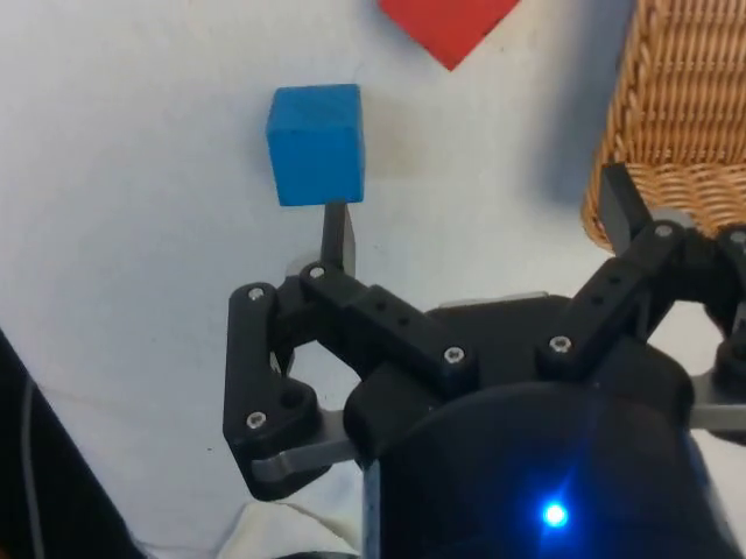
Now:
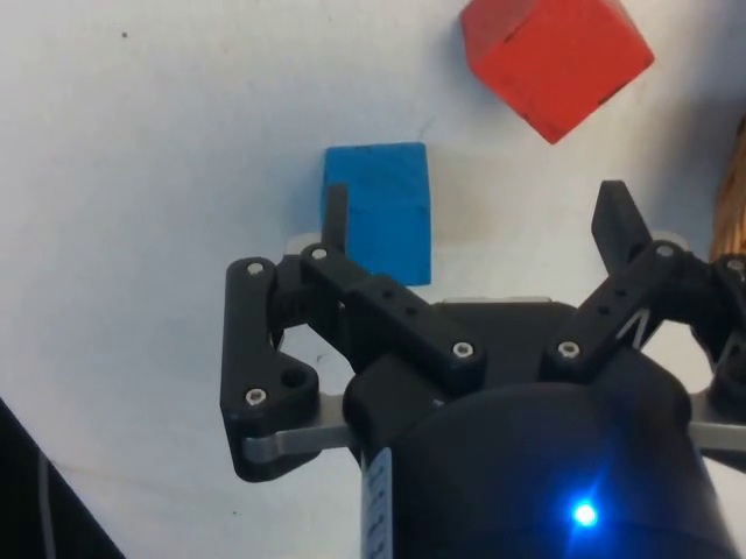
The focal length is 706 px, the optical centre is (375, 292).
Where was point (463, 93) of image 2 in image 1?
[387, 39]
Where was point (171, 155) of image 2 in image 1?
[147, 94]
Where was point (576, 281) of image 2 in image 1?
[498, 214]
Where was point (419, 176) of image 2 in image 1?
[350, 106]
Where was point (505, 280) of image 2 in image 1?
[437, 213]
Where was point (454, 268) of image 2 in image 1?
[392, 202]
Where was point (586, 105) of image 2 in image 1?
[474, 36]
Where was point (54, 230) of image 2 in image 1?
[48, 163]
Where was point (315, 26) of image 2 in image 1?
out of view
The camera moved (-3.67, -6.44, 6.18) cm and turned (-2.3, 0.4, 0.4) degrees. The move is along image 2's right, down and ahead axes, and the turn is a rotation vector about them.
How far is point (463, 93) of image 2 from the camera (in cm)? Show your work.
Match in image 1: (387, 39)
Lens distortion: small
Without the rotation = (387, 39) rotated by (2.3, -0.4, -0.4) degrees = (380, 6)
Shift in y = 6 − 93 = -87 px
Pixels from centre = 6 − 292 = -286 px
Depth = (focal length × move down − pixels from centre × move ahead) / shift = (706 × (-6.44) − (-286) × 6.18) / (-87) = (-4546.64 − (-1767.48)) / (-87) = -2779.16 / (-87) = 31.9 cm
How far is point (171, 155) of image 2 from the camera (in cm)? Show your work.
Match in image 1: (147, 94)
Lens distortion: small
Without the rotation = (147, 94) rotated by (2.3, -0.4, -0.4) degrees = (137, 64)
Shift in y = 64 − 155 = -91 px
Pixels from centre = 64 − 292 = -228 px
Depth = (focal length × move down − pixels from centre × move ahead) / shift = (706 × (-6.44) − (-228) × 6.18) / (-91) = (-4546.64 − (-1409.04)) / (-91) = -3137.6 / (-91) = 34.5 cm
